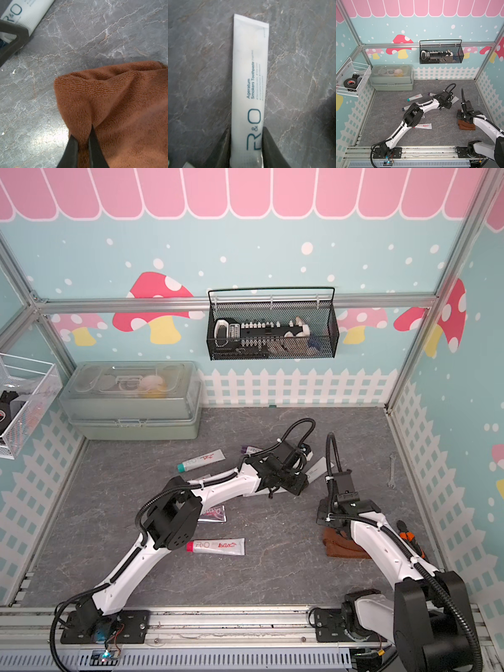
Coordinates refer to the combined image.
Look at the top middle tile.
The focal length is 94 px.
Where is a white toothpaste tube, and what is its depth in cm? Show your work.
Position in the image: (249, 73)
Edges: (232, 90), (265, 91)
Size in the image = sqrt((265 - 232)**2 + (91 - 90)**2) = 33 px
Physical size ~ 3.5 cm
Distance = focal length * physical size / size in the image = 94 * 3.5 / 33 = 10.0 cm
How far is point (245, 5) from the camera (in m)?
0.12
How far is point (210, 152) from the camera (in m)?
0.09
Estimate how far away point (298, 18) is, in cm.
14.1
